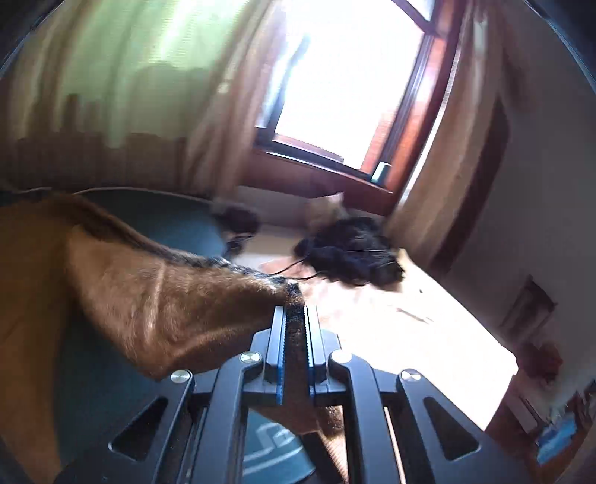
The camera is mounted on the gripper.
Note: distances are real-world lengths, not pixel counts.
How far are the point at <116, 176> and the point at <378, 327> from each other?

0.737 m

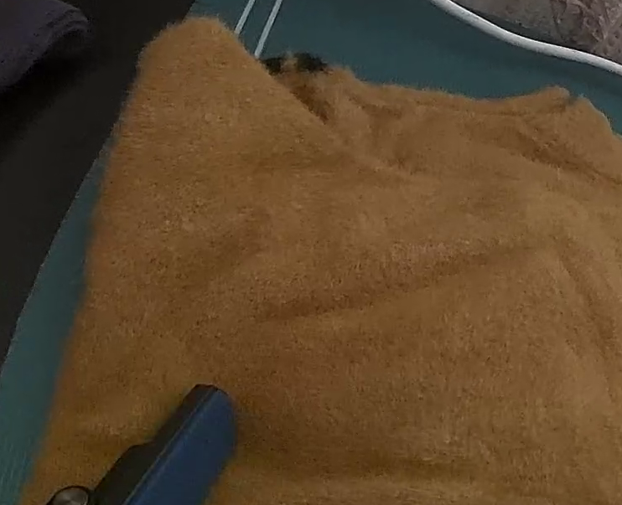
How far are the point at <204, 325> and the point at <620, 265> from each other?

0.138 m

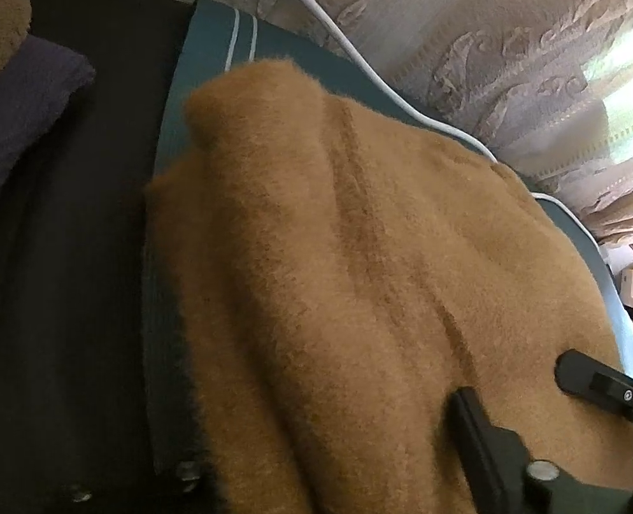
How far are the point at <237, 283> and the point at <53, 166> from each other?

0.110 m

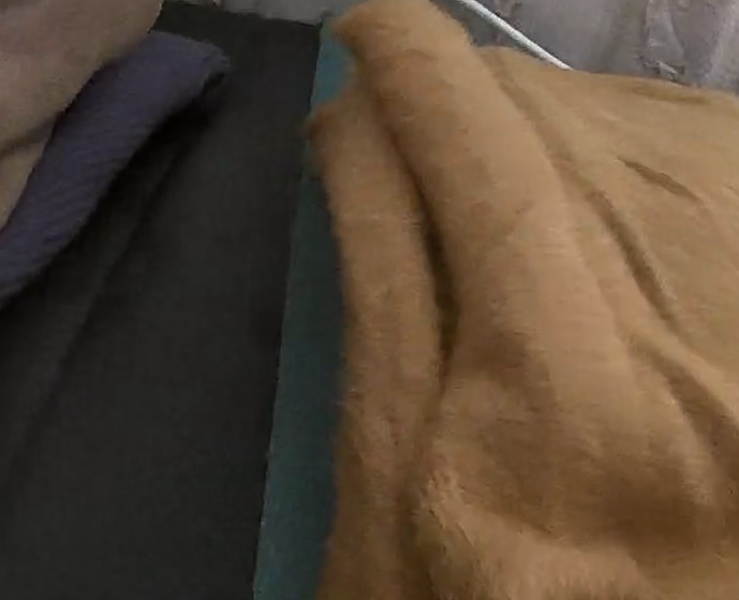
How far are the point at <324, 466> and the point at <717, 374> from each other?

0.088 m

